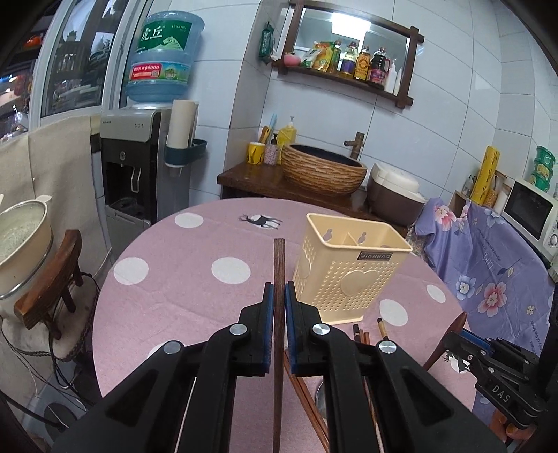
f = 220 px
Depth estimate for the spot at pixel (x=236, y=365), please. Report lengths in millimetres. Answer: 62 millimetres
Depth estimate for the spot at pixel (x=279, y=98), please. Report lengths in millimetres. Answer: 1003 millimetres
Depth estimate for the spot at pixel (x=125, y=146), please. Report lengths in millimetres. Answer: 565 millimetres
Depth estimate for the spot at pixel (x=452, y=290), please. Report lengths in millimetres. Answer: 704 millimetres
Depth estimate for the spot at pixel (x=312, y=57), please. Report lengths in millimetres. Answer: 787 millimetres
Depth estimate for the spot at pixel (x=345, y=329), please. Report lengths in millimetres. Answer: 301 millimetres
